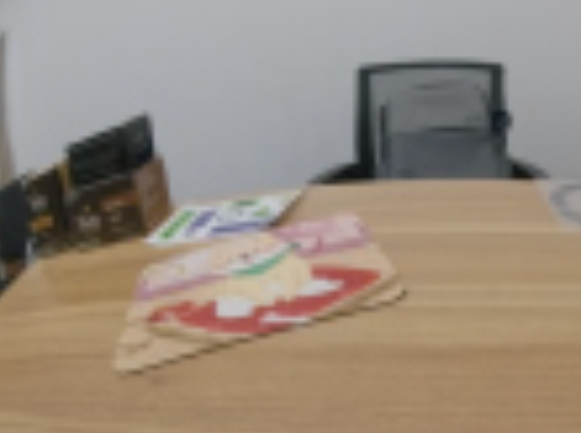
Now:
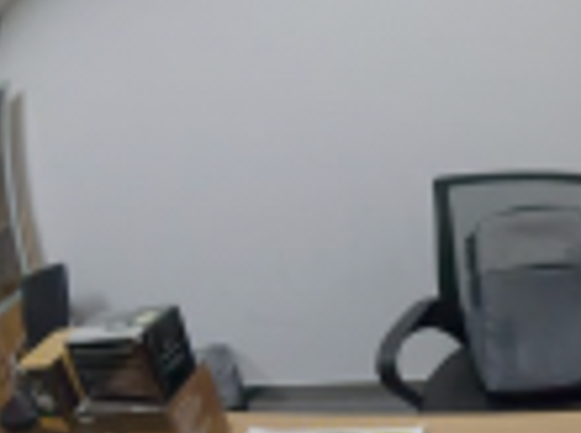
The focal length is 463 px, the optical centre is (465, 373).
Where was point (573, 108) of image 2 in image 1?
[492, 15]
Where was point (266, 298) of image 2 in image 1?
[213, 186]
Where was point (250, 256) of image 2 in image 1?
[201, 148]
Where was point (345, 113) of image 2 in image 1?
[291, 22]
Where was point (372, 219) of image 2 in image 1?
[309, 110]
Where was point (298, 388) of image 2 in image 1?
hidden
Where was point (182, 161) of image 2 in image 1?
[146, 71]
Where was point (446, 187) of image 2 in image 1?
[368, 74]
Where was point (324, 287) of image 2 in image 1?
[264, 172]
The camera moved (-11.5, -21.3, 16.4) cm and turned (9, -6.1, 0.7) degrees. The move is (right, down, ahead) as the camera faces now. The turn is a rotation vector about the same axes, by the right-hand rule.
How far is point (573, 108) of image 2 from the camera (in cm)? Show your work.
Same point in image 1: (492, 15)
Lens distortion: too large to triangulate
Estimated depth ≈ 126.4 cm
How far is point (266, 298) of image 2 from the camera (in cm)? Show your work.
Same point in image 1: (213, 186)
Lens distortion: too large to triangulate
Estimated depth ≈ 165.8 cm
